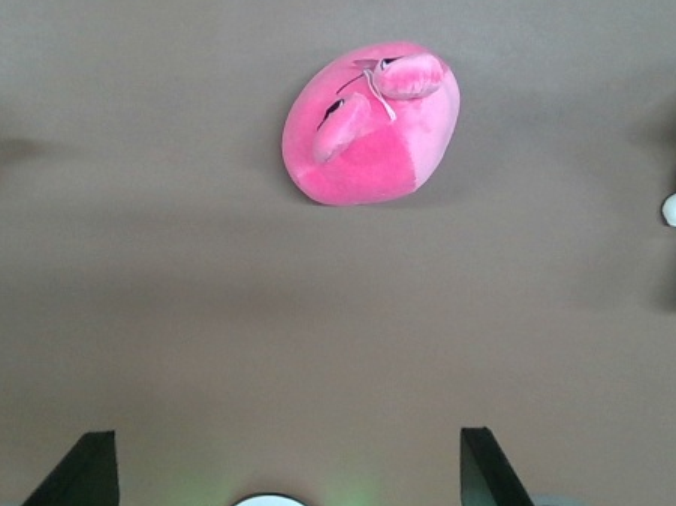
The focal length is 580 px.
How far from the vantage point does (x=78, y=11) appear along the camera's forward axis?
2.024ft

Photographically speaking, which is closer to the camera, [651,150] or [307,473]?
[651,150]

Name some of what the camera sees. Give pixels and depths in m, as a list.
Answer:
- pink toy (370, 129): 0.507 m

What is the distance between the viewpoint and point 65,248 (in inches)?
26.90

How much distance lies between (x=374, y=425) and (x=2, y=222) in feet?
1.69

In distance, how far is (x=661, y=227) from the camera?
683 millimetres

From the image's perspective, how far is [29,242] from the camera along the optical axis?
681mm

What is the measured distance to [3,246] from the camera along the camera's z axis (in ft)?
2.24

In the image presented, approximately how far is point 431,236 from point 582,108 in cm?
22.1

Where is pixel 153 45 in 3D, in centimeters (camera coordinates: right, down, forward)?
(-20.4, -22.9, 62.8)

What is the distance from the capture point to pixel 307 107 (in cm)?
54.4

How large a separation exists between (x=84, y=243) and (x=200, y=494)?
35.8 centimetres

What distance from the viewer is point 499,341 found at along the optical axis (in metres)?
0.72

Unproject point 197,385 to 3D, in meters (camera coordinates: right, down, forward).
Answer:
(-0.175, 0.164, 0.729)

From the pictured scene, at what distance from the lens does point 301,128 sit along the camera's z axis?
1.801ft

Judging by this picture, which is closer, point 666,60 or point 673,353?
point 666,60

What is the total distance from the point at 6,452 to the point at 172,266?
1.112 feet

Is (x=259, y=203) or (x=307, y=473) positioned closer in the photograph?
(x=259, y=203)
